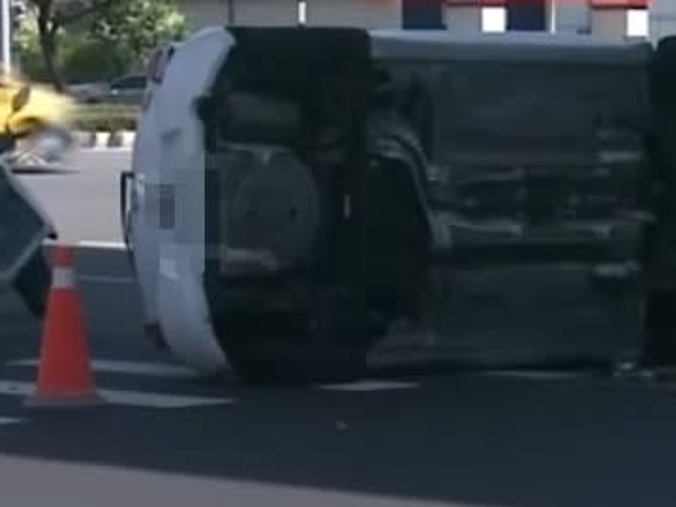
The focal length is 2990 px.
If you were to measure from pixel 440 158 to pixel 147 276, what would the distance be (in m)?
1.69

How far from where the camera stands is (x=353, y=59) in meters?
15.4

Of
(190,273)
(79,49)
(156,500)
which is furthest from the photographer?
(79,49)

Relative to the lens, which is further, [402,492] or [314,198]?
[314,198]

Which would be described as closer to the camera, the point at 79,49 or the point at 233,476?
the point at 233,476

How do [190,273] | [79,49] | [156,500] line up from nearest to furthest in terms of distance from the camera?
[156,500]
[190,273]
[79,49]

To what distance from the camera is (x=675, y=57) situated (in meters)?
16.2

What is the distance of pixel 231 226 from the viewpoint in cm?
1538

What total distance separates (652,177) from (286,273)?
2.20m

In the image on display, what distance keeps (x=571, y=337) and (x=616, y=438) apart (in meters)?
3.00

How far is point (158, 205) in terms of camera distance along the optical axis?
15360mm

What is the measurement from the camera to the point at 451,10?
150 ft

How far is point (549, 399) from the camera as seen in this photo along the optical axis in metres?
15.0

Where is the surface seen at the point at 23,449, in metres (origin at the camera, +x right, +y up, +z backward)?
(-1.37, -0.86, -13.17)

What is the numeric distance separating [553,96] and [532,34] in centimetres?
40

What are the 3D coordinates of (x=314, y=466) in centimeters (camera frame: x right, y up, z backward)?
(-10, -89, -1246)

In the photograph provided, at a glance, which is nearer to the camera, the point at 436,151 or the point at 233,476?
the point at 233,476

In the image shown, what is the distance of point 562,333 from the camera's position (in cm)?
1629

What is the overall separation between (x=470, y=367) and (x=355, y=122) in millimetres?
1603

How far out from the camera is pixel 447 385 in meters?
15.7

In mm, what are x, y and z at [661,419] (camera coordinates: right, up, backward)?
(1533, -787, -14094)

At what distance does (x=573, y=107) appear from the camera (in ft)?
52.9

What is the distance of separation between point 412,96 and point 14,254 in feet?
12.8
